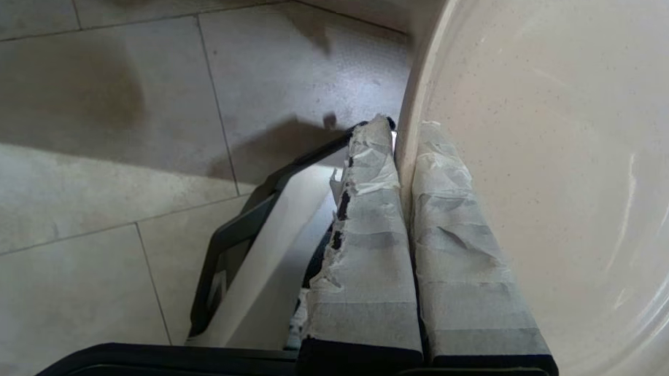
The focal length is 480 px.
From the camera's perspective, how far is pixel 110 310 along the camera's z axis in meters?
0.861

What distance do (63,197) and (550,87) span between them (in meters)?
0.827

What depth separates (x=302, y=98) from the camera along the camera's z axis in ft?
2.885

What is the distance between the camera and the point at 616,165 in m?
0.182

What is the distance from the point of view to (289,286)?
0.677 meters

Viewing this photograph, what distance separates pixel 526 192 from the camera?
0.173m

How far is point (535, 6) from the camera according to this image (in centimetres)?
15.7

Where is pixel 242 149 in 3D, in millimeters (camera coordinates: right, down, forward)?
(-165, -70, 868)

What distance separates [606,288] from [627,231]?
2.5 cm

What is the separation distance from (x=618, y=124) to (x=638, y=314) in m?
0.079

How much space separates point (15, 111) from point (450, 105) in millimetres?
813

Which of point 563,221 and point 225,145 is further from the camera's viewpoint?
point 225,145

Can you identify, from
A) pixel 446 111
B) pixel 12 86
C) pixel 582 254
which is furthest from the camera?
pixel 12 86

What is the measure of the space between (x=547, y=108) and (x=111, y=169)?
78.8 cm

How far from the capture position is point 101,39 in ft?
2.529

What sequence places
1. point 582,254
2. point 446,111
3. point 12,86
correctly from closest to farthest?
1. point 446,111
2. point 582,254
3. point 12,86

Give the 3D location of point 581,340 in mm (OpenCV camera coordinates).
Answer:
(98, 60, 184)

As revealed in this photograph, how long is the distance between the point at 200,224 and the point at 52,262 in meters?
0.244

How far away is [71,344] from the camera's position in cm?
85.0

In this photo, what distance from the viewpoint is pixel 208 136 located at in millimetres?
848

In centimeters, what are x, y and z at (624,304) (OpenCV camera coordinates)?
(11.9, 4.8, 18.9)

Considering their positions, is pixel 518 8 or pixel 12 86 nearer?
pixel 518 8

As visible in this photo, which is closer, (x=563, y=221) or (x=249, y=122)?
(x=563, y=221)
